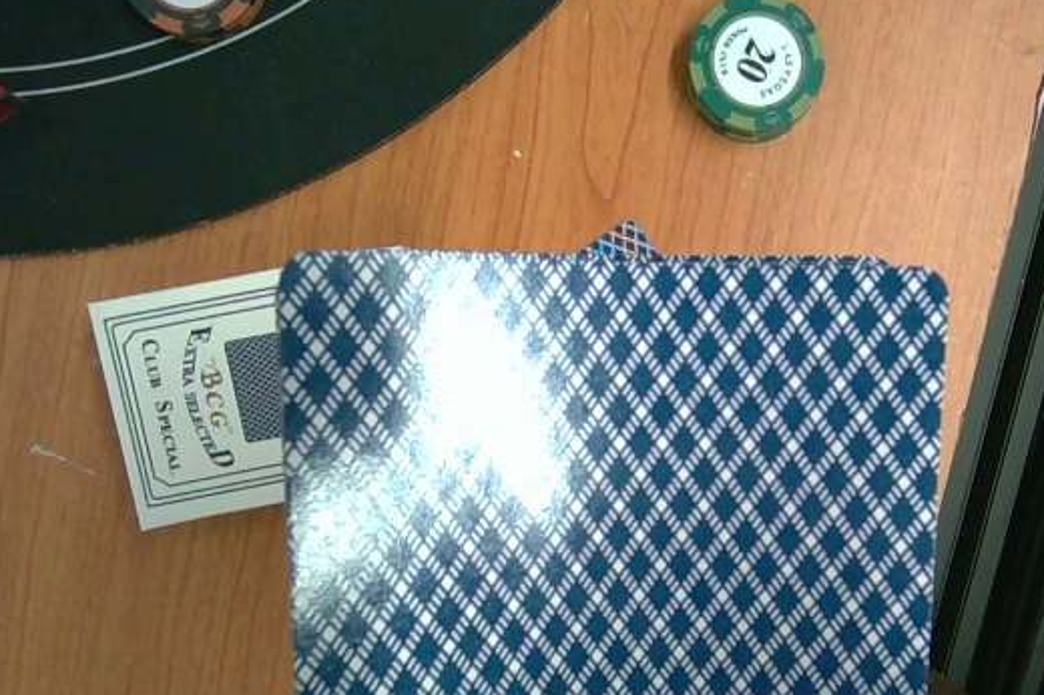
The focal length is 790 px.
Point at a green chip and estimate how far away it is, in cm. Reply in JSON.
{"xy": [757, 57], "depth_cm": 22.8}
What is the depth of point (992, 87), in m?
0.242
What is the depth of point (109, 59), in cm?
22.6
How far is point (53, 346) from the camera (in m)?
0.233
